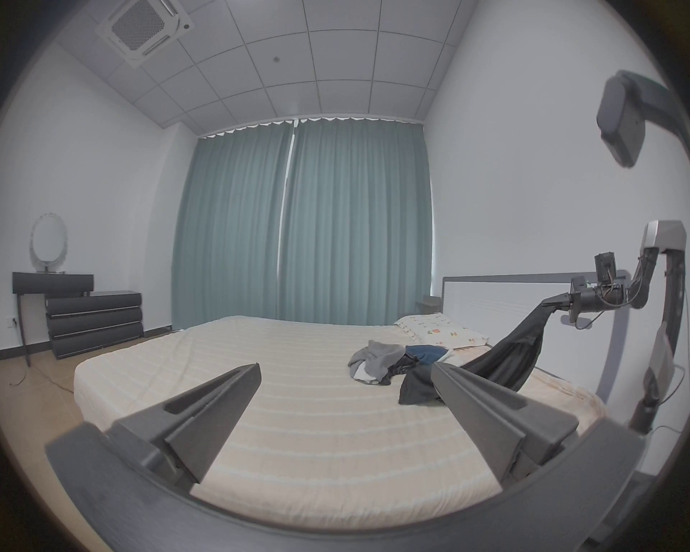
Give me the depth of the surface at column 389, row 220.
A: 0.93 metres
B: 1.97 metres
B
distance camera the surface at column 333, row 163
A: 1.06 metres
B: 1.99 metres
B
Please tell me the depth of the surface at column 190, row 168 as seen from the camera.
A: 3.33 metres
B: 1.22 metres
C: 2.02 metres
C
Which is nearer in depth, the surface at column 475, row 229 or the surface at column 440, row 133?
A: the surface at column 440, row 133
B: the surface at column 475, row 229
B
How far does the camera sit from the surface at column 273, row 295?
A: 3.13 metres
B: 1.97 metres
B
How far away does the surface at column 254, row 229 sit from the point where this was shot?
A: 1.41 metres
B: 1.99 metres
B
How far is the surface at column 475, row 229 to the surface at column 333, row 163?
A: 3.55 metres
B: 0.79 metres
C: 1.68 metres
C
